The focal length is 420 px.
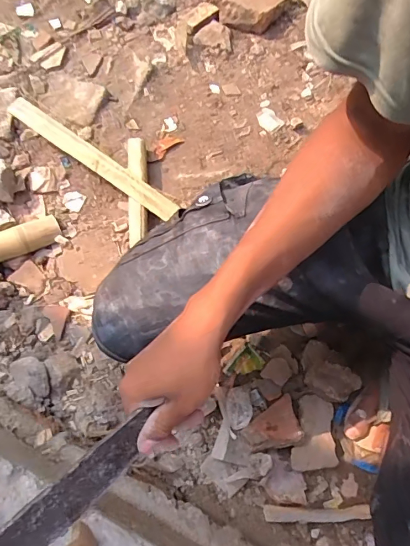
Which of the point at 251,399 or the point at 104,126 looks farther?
the point at 104,126

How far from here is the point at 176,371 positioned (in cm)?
34.2

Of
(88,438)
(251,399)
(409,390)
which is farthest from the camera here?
(251,399)

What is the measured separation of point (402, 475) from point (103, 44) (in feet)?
3.284

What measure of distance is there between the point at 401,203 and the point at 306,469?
1.418 feet

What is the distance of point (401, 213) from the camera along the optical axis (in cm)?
45.9

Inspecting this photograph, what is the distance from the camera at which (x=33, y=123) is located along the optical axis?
814mm

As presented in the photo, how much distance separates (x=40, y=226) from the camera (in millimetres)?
774

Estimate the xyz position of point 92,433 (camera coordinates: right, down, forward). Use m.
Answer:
(-0.170, 0.242, 0.629)

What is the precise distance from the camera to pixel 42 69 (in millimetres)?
921

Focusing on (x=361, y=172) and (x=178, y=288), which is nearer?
(x=361, y=172)

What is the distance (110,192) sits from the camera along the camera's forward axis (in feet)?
2.694

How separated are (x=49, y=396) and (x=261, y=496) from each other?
1.184 ft

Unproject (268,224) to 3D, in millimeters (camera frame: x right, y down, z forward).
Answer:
(55, -42, 371)

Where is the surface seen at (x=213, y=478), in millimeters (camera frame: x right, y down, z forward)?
(13, 322, 651)

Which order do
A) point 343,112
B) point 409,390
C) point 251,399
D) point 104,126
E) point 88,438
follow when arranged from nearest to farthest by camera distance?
point 343,112
point 409,390
point 88,438
point 251,399
point 104,126

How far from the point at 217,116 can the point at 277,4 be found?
1.124 feet

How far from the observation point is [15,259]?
0.753 meters

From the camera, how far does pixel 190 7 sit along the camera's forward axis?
1020 mm

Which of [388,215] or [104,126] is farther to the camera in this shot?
[104,126]

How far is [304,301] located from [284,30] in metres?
0.805

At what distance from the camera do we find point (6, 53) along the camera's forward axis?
0.930m

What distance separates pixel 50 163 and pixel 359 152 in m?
0.643
